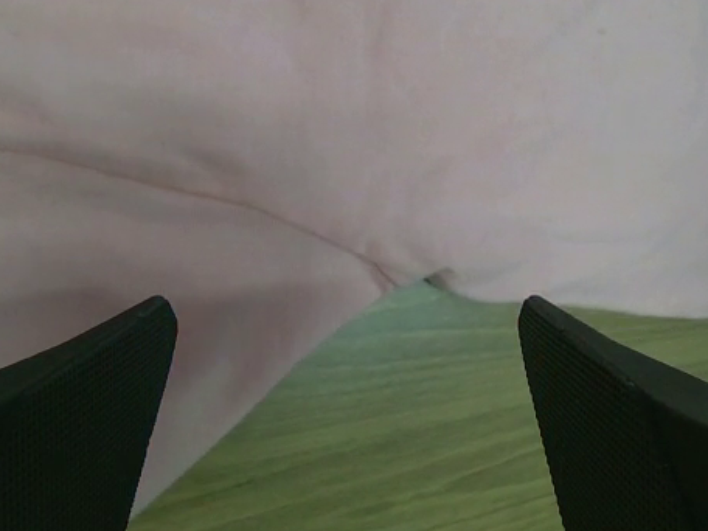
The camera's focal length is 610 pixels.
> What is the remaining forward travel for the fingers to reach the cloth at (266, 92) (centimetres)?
6.7cm
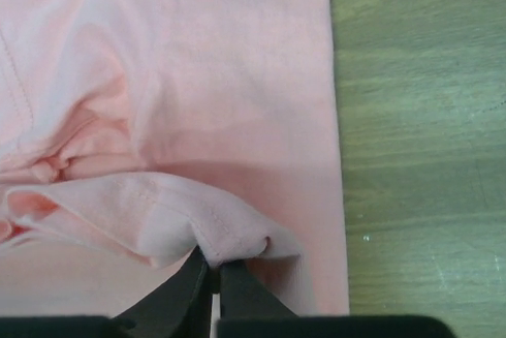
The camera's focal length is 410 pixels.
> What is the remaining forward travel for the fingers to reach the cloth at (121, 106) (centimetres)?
7.5cm
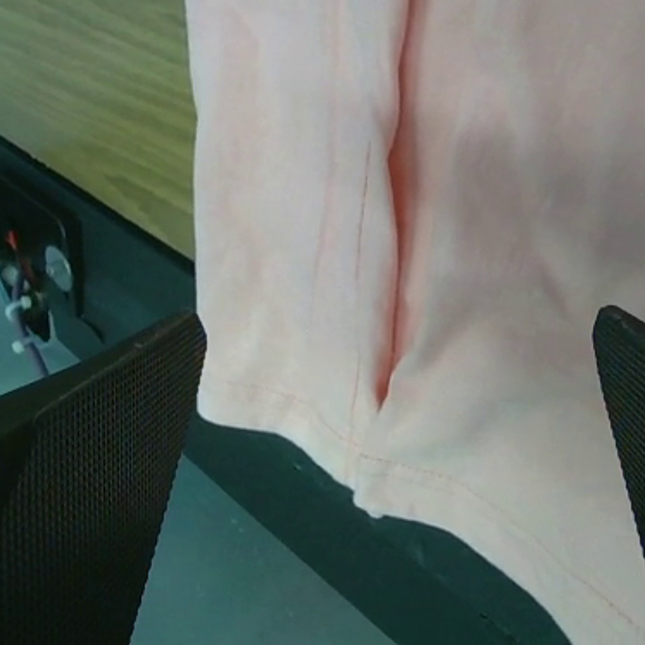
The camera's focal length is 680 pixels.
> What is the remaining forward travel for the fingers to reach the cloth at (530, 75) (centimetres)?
6.0cm
